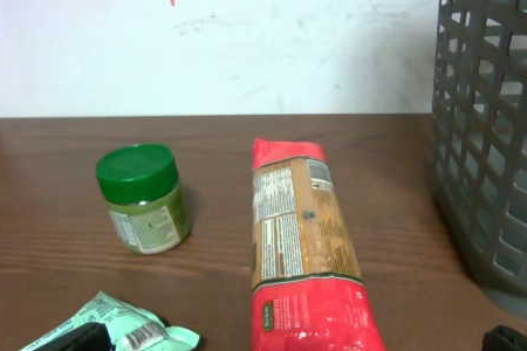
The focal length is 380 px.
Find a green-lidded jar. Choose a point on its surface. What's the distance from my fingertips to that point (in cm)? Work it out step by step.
Where the fingertips would meet: at (291, 345), depth ≈ 9.5 cm
Green-lidded jar: at (135, 171), depth ≈ 31.6 cm
Ahead = object depth - fingertip depth = 31.6 - 9.5 = 22.1 cm
Right of the fingertips ≈ -13.3 cm
Down from the fingertips ≈ -6.7 cm
Total distance = √(ahead² + right² + down²) = √(22.1² + (-13.3)² + (-6.7)²) = 26.6 cm
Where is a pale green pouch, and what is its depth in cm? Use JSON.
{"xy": [150, 344], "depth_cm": 24.0}
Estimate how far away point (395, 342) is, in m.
0.273
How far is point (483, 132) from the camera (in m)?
0.261
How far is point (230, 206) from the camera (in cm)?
41.4
